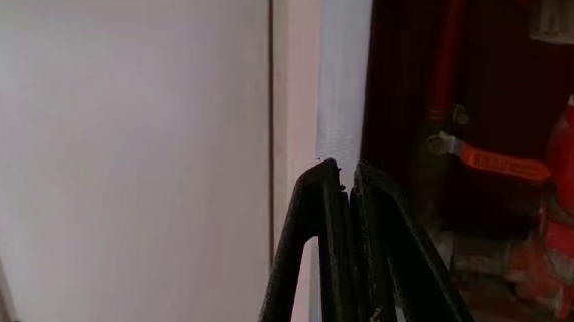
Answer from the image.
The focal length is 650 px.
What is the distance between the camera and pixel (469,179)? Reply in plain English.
Pixel (469,179) has a depth from the camera of 652 mm.
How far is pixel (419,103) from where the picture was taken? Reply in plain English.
Seen from the camera, pixel (419,103) lies at a depth of 603 mm.
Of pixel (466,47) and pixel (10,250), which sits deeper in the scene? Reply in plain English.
Of pixel (466,47) and pixel (10,250), the one with the larger depth is pixel (10,250).
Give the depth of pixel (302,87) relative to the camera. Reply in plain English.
From the viewpoint of this photo, pixel (302,87) is 742 mm away.
